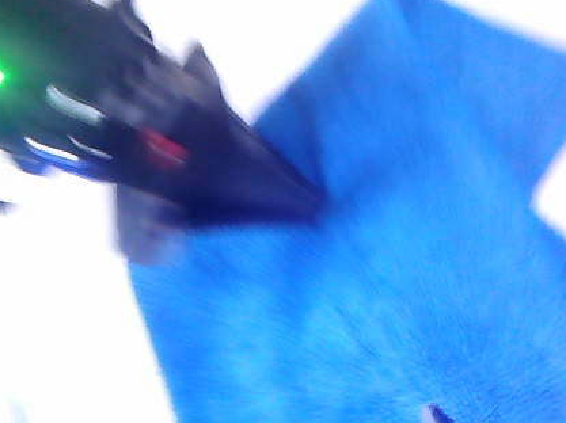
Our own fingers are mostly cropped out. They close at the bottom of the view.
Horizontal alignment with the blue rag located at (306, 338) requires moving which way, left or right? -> right
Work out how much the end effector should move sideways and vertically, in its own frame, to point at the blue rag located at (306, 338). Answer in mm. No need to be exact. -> right 33 millimetres, down 92 millimetres
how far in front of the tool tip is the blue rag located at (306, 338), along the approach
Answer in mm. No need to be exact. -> 104 millimetres
